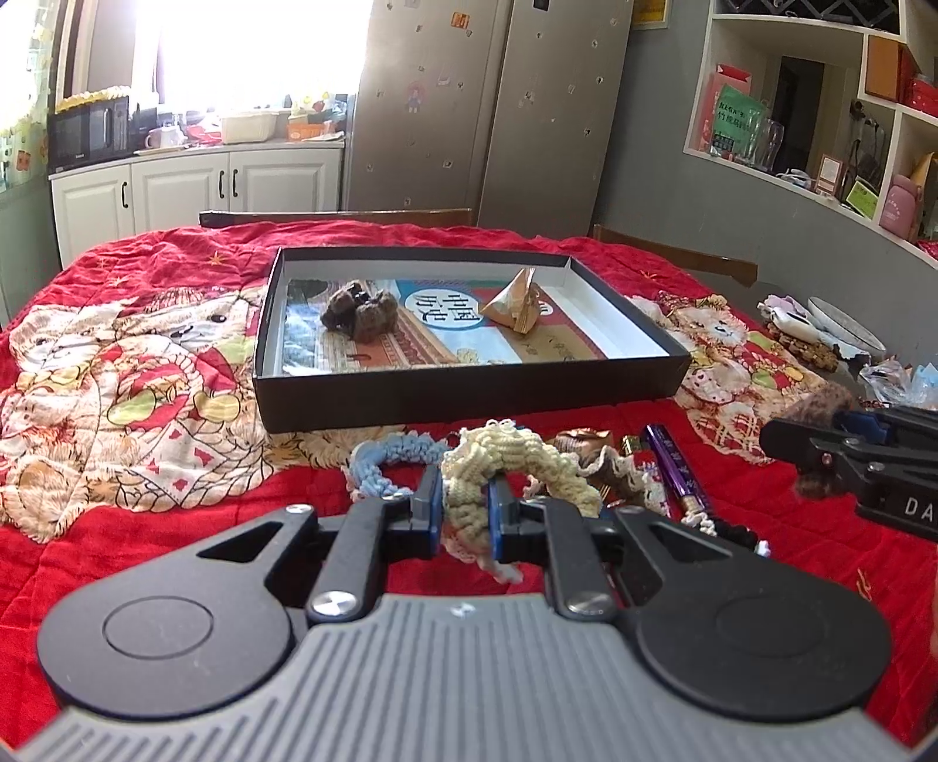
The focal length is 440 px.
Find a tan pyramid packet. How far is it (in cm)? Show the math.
Location: (516, 302)
Edge pixels: (505, 288), (536, 321)
Size in the image = sqrt((536 - 505)^2 + (321 - 288)^2) = 45 px
Actual size ≈ 3.9 cm
Depth = focal length * actual size / size in the image = 440 * 3.9 / 45 = 38.1 cm
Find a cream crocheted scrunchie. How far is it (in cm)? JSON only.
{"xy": [516, 461], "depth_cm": 15.2}
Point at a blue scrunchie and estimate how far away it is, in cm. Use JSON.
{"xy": [386, 455], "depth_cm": 23.5}
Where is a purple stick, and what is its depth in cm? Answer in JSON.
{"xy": [673, 462], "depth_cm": 26.3}
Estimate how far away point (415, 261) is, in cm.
43.7
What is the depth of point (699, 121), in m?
1.087
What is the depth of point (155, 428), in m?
0.223
